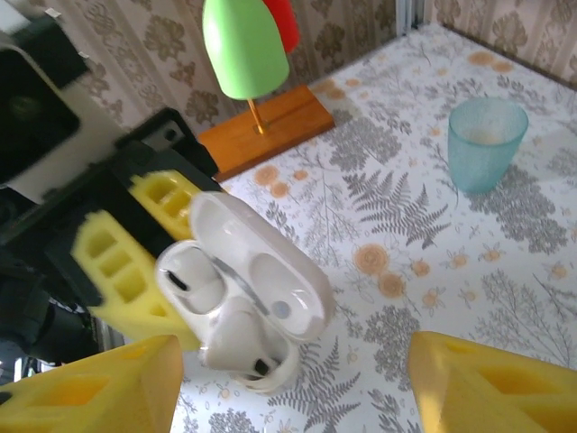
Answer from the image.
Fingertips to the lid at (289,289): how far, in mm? 17
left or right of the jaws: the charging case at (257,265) left
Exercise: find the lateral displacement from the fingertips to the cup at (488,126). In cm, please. right: 23.2
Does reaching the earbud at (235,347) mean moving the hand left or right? left
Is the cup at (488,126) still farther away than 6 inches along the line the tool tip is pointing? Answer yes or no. Yes.
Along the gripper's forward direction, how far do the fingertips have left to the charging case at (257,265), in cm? 2.0
